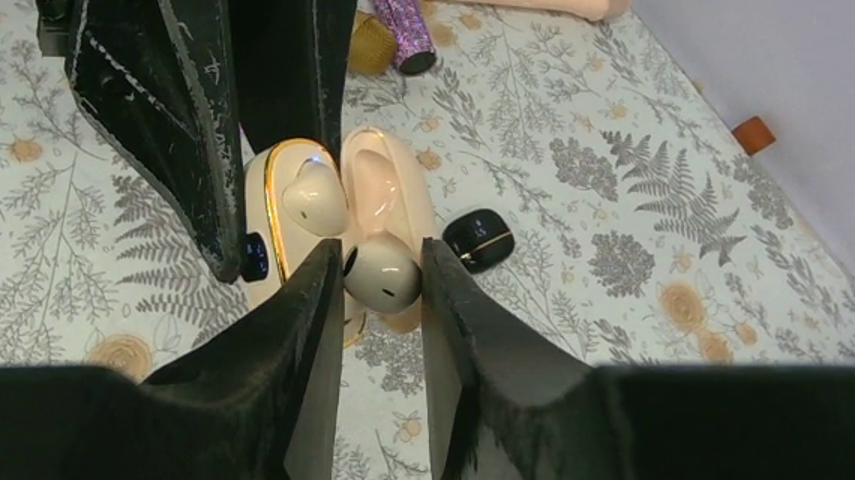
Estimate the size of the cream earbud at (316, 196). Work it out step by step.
True span ~ 1.6 cm
Opposite edges: (293, 180), (347, 218)
Apparent span = sqrt((347 - 293)**2 + (218 - 180)**2) = 66 px
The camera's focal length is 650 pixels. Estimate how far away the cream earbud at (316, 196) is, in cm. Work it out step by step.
Distance = focal length * true span / apparent span = 650 * 1.6 / 66 = 15.8 cm
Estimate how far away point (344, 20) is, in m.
0.188
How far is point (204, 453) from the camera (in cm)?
4.6
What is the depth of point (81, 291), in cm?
42.3
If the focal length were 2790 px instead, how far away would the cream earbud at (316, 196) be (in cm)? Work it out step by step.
Distance = focal length * true span / apparent span = 2790 * 1.6 / 66 = 67.6 cm
